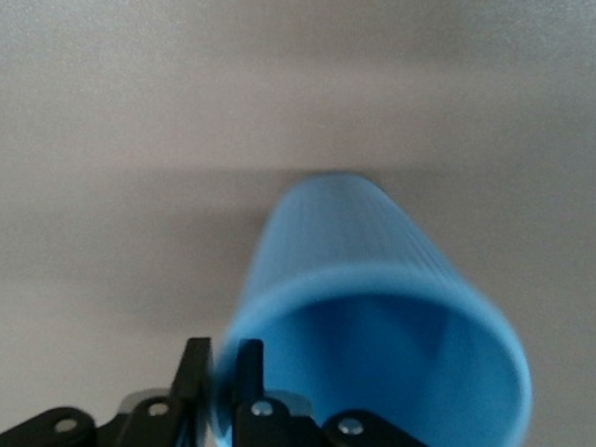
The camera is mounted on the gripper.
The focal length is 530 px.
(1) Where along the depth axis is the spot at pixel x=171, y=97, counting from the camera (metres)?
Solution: 0.200m
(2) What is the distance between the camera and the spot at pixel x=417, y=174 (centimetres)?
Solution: 21.7cm
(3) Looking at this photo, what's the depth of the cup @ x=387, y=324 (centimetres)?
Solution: 21.0cm
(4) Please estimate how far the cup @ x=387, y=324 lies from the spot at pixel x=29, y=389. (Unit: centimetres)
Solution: 17.5cm
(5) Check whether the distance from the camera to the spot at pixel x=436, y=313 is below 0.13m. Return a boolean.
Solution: False
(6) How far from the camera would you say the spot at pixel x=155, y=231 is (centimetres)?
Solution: 22.2cm
